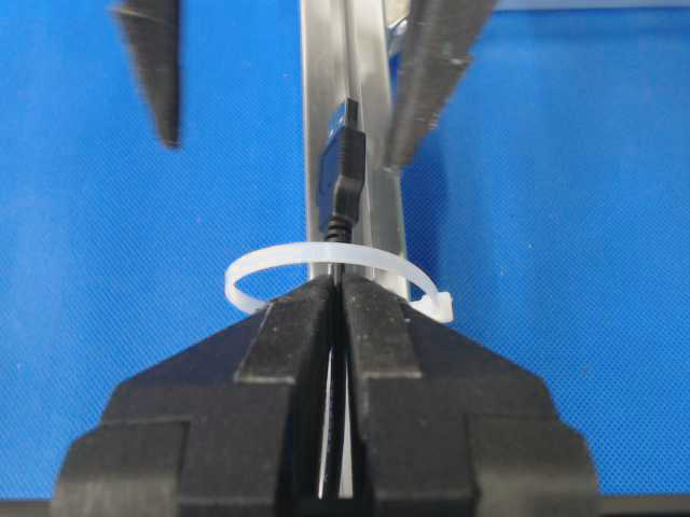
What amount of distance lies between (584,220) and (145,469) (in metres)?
0.200

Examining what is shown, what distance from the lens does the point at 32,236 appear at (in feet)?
0.781

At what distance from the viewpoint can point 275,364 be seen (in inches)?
3.86

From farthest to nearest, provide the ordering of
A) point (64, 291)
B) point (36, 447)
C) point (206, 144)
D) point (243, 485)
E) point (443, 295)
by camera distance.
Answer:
1. point (206, 144)
2. point (64, 291)
3. point (36, 447)
4. point (443, 295)
5. point (243, 485)

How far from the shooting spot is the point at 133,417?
3.23 inches

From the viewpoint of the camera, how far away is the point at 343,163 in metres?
0.148

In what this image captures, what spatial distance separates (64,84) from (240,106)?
0.068 m

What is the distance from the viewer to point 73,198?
24.5 cm

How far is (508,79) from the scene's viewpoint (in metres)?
0.267

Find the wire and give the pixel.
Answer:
(347, 178)

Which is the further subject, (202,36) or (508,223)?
(202,36)

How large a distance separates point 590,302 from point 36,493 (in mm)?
181

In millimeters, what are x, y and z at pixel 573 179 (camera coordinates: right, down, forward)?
(83, -32, 250)

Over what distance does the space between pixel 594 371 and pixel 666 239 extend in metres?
0.056

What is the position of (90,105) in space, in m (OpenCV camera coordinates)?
(-0.093, -0.061, 0.261)

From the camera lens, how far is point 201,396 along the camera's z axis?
3.42 inches

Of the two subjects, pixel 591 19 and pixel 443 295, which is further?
pixel 591 19

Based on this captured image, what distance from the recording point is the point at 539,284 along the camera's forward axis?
233 mm
